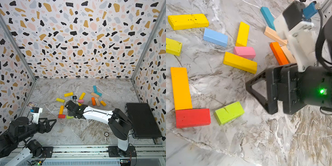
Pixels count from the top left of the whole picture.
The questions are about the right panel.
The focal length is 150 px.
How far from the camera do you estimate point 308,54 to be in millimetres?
218

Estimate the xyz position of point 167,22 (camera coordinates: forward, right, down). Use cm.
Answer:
(41.7, -19.1, -13.3)

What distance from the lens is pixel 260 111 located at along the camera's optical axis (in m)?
0.391

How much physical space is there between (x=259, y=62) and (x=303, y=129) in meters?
0.226

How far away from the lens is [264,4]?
2.094 ft

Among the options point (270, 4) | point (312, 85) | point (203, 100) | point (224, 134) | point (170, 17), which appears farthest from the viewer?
point (270, 4)

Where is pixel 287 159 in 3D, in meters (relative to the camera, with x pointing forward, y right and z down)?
(0.351, 0.093, 0.174)

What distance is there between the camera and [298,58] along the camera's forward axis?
0.219 m

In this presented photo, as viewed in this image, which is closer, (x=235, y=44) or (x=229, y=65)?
(x=229, y=65)

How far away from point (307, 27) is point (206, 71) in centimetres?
25.4

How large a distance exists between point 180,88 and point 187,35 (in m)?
0.148

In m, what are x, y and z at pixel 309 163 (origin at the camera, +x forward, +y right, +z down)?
(0.367, 0.157, 0.196)

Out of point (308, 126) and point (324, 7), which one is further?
point (324, 7)

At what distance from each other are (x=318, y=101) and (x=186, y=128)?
0.809 feet

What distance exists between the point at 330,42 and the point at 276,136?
0.922 feet

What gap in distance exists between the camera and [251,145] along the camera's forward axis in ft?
1.107

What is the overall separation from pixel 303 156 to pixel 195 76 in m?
0.319

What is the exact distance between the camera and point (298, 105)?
22.3 cm

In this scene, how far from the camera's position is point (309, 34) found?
22.2 cm

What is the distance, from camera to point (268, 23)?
0.578 m

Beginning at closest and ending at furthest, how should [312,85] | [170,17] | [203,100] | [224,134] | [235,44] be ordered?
[312,85] < [224,134] < [203,100] < [170,17] < [235,44]

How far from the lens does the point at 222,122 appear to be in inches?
12.88

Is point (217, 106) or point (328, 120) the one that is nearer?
point (217, 106)
